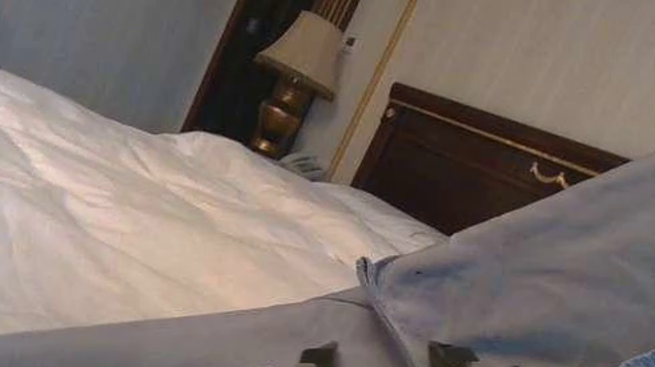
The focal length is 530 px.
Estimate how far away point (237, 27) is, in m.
3.545
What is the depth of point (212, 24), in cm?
357.4
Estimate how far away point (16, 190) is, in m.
0.539
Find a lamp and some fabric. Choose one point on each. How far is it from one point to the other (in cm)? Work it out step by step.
Lamp: at (304, 53), depth ≈ 248.1 cm
Fabric: at (73, 218), depth ≈ 57.8 cm
Difference in the image plane ≈ 86.1 cm
Depth difference = 248.1 - 57.8 = 190.3 cm
Distance = sqrt(difference in the image plane^2 + depth difference^2) = sqrt(86.1^2 + 190.3^2) = 208.9 cm
